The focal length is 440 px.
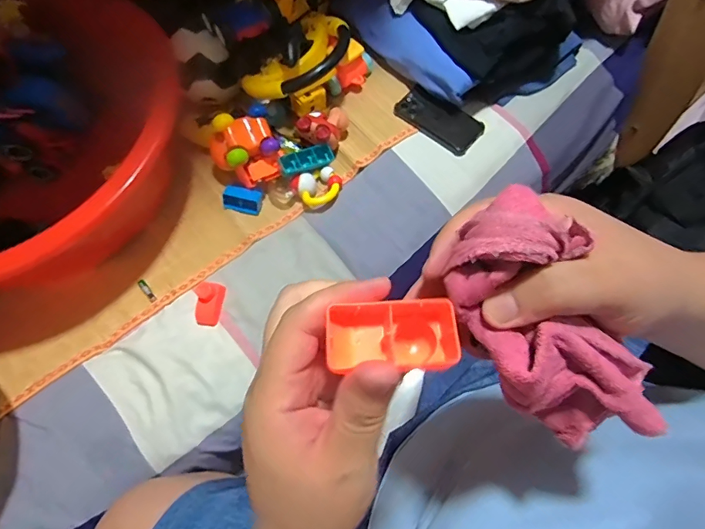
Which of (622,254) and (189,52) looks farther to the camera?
(189,52)

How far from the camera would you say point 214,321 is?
0.659 metres

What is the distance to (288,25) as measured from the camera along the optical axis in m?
0.685

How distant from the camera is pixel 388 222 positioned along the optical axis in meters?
0.705

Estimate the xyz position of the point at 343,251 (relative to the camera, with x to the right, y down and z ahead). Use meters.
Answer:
(-0.014, -0.021, 0.695)

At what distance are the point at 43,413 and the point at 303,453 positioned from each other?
58.1 centimetres

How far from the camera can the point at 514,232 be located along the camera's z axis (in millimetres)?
204

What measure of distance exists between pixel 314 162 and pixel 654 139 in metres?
0.688

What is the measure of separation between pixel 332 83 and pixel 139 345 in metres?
0.527

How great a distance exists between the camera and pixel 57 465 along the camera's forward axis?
591 mm

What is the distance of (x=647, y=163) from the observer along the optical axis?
93.0cm

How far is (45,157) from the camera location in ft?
2.435

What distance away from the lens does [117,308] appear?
2.192ft

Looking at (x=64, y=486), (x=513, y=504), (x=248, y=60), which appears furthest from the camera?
(x=248, y=60)

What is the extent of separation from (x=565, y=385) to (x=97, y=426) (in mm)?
630

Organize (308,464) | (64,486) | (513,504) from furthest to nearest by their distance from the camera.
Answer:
(64,486)
(513,504)
(308,464)

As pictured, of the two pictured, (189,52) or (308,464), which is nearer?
(308,464)

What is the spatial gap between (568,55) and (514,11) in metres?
0.154

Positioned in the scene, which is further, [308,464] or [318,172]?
[318,172]

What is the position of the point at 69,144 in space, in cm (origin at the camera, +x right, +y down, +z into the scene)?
(-47.9, -20.3, 75.3)

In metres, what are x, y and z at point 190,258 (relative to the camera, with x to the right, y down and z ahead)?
(-0.256, -0.009, 0.701)

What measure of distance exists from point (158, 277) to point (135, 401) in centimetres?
18.4

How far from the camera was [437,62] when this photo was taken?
72.3cm
